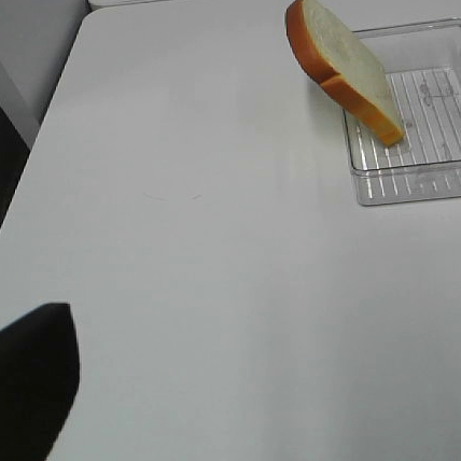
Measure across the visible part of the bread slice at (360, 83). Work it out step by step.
Actual span: about 14.4 cm
Endpoints: (287, 10), (403, 127)
Apparent span = sqrt((403 - 287)^2 + (127 - 10)^2) = 165 px
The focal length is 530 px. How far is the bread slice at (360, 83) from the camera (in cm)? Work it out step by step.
Depth = focal length * actual span / apparent span = 530 * 14.4 / 165 = 46.3 cm
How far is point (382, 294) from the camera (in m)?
0.393
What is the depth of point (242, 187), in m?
0.474
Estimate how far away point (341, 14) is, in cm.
63.4
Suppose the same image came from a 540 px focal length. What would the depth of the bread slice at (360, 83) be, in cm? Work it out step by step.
Depth = focal length * actual span / apparent span = 540 * 14.4 / 165 = 47.1 cm
